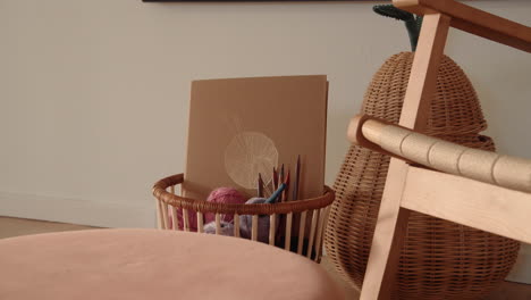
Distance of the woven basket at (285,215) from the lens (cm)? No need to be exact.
199
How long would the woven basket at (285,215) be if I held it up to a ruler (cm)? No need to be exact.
33
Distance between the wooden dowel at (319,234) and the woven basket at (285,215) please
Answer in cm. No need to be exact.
8
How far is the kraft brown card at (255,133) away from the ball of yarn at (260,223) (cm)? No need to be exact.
23
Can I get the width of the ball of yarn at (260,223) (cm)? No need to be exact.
8
